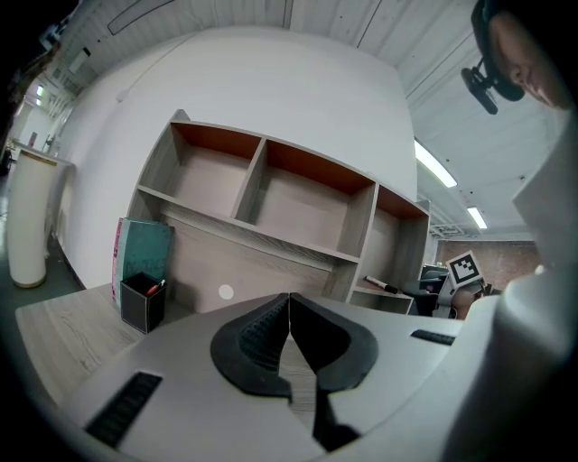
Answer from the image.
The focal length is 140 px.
Between the surface at [236, 287] and the surface at [353, 152], which is nearer the lens?

The surface at [236, 287].

If I'm looking through this camera, how far away is the surface at [293, 291]?

Around 404 millimetres.

Please tell me the depth of the surface at [245, 148] as seen from the camera.

Around 346 millimetres.

So how far is the surface at [353, 152] from the surface at [304, 132]?

Around 197 millimetres.

What's the camera depth reading for the surface at [328, 176]?

Around 369 millimetres.

Tell me how far into the scene the surface at [262, 217] sits, measured from the camera.

Around 405 millimetres.

For this image, determine the depth of the surface at [304, 132].

Around 427 millimetres.

